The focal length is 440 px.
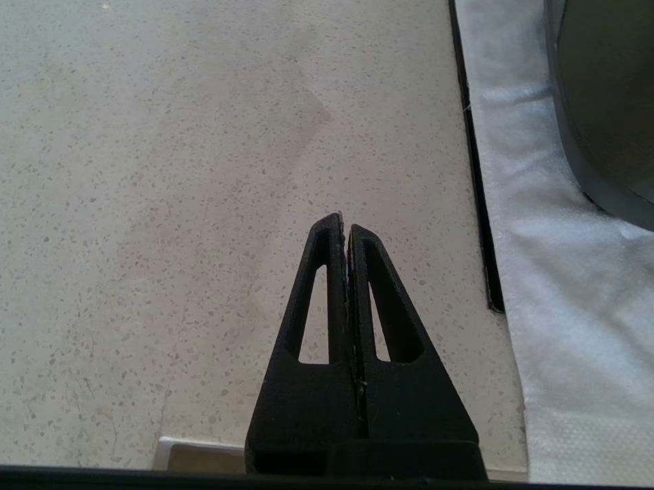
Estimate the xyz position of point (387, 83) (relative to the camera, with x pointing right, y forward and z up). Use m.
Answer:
(0.052, 0.390, 0.140)

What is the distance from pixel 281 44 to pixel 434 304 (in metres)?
0.276

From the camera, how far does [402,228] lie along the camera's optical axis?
0.318 metres

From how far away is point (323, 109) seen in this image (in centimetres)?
36.9

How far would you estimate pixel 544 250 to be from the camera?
0.320 metres

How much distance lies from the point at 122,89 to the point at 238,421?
0.939 feet

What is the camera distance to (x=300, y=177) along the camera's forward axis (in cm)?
33.2

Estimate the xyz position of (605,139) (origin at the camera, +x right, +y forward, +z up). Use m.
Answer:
(0.170, 0.284, 0.065)

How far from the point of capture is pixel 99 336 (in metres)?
0.263

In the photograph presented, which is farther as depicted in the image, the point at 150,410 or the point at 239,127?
the point at 239,127

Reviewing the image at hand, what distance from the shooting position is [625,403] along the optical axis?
275 millimetres

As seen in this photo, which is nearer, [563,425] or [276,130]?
[563,425]

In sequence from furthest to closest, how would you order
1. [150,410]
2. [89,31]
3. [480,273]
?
[89,31] > [480,273] > [150,410]

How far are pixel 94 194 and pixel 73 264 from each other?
0.055 m

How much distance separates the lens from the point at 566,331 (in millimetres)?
292

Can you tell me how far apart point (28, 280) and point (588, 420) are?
1.173 feet

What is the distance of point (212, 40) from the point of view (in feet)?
1.333

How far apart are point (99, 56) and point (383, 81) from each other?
25.3cm

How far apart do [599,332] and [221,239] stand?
25.4 cm

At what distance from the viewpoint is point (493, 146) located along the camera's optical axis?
35.0 cm

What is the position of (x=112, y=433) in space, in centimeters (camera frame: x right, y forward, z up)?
(-12.2, 24.1, -10.7)

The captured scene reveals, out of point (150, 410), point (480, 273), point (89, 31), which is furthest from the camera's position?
point (89, 31)
